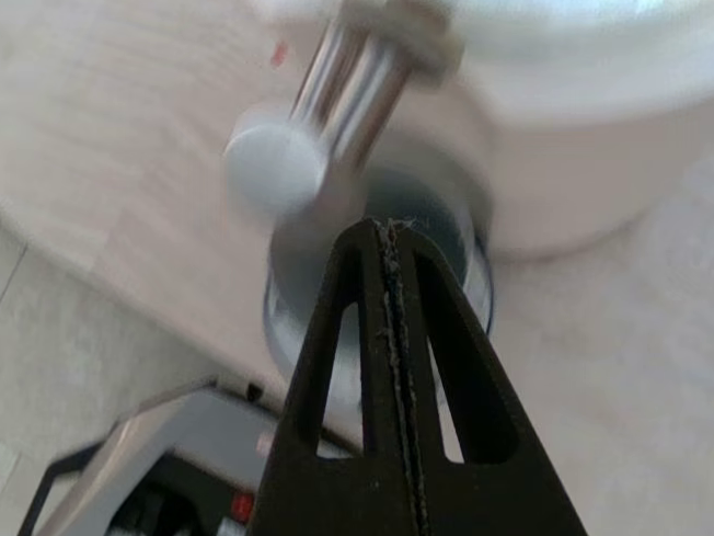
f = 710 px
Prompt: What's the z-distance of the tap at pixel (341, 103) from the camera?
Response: ~178 mm

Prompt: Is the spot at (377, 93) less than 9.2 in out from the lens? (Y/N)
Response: Y

